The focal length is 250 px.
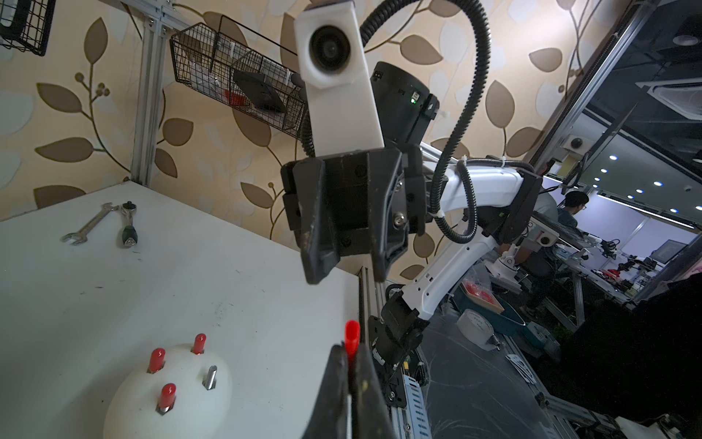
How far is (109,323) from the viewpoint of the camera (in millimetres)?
374

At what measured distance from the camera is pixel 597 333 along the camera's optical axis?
1.363 m

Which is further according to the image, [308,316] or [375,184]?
[308,316]

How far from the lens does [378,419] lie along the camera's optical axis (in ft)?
0.200

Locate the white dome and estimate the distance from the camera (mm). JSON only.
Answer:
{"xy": [192, 411], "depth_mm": 248}

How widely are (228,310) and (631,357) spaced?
183.7cm

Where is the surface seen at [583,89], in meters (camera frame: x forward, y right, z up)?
(0.602, 0.574, 0.298)

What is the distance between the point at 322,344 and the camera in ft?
1.663

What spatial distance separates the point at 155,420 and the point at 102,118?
651mm

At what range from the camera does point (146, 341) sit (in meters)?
0.376

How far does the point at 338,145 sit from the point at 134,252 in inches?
21.62

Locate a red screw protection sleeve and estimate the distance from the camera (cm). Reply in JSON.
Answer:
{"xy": [353, 334], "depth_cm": 9.1}

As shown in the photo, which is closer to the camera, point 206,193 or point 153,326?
point 153,326

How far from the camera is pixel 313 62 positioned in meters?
0.139

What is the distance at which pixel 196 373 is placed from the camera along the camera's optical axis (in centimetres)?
26.6

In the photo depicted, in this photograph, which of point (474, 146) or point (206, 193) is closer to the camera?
point (474, 146)

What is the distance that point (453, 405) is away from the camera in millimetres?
517

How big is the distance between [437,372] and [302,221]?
1.998 ft

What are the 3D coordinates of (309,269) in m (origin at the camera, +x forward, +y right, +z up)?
(0.114, -0.019, -0.022)
